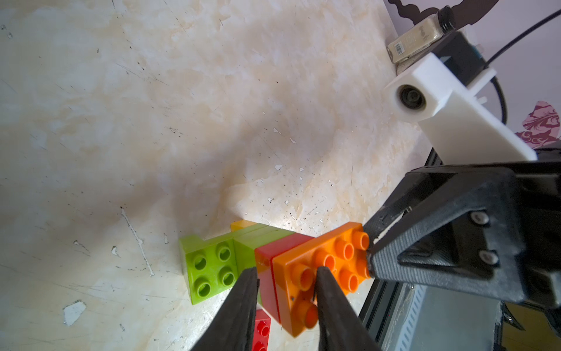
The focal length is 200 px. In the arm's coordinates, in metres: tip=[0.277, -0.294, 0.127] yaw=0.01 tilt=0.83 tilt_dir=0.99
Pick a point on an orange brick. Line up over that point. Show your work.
Orange brick: at (336, 250)
Spot straight below the gripper: (282, 278)
Gap right in the picture ≈ 0.031 m
Gap up in the picture ≈ 0.010 m
Picture right, in the arm's axes = (cos(yaw), sin(yaw)) = (cos(0.01), sin(0.01)) = (1.000, 0.010)
Picture up, in the arm's axes = (-sin(yaw), cos(yaw)) = (-0.010, 1.000)
Move = gap right · picture right + gap up · picture up = 0.031 · (1.000, 0.010) + 0.010 · (-0.010, 1.000) = (0.031, 0.010) m
New position = tip + move = (0.277, -0.294) + (0.031, 0.010) = (0.308, -0.284) m
Length of the move = √(0.031² + 0.010²) = 0.033 m
Lined up already (within 0.02 m)? 0.033 ≥ 0.02, so no
